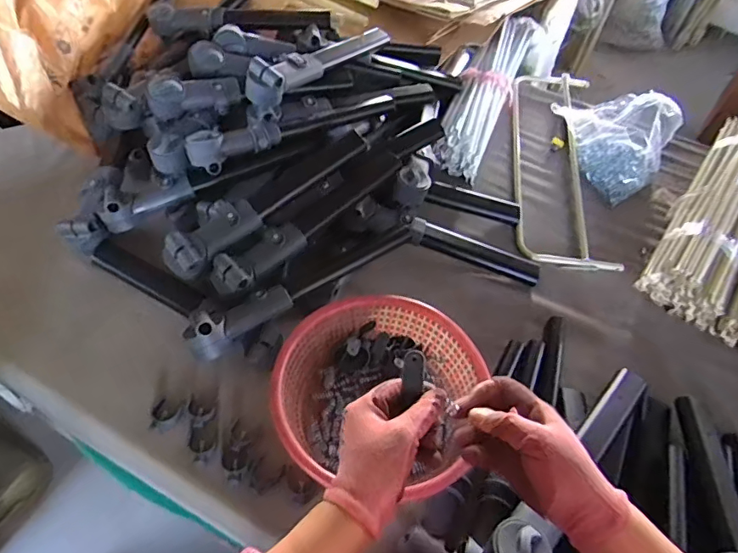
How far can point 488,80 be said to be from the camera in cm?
126.6

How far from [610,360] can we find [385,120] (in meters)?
0.64

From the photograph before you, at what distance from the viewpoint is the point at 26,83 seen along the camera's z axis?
3.016 feet

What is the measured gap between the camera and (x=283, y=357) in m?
0.72

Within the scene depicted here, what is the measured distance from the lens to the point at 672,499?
69.1 centimetres

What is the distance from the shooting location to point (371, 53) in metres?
1.13

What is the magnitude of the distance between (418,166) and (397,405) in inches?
24.06

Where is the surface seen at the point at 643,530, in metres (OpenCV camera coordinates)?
(0.211, 0.195, 0.391)

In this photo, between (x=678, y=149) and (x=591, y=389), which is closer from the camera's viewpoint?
(x=591, y=389)

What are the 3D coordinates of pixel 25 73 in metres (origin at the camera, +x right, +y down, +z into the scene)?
(-0.620, -0.367, 0.916)

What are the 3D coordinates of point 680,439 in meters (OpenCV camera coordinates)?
(0.456, 0.240, 0.745)

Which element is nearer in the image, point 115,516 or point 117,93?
point 117,93

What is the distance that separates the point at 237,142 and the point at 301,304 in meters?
0.31

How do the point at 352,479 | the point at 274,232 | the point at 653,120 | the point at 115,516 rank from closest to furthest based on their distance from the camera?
1. the point at 352,479
2. the point at 274,232
3. the point at 653,120
4. the point at 115,516

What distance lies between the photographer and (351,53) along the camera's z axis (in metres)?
1.10

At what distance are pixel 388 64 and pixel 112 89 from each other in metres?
0.57

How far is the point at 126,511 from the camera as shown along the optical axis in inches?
52.74

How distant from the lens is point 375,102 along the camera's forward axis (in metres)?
1.00

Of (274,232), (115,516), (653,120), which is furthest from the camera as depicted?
(115,516)

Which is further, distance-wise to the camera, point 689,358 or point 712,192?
point 712,192

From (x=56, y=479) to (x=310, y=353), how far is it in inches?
38.78

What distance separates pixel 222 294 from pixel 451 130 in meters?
0.61

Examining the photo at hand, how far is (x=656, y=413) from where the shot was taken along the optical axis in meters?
0.77
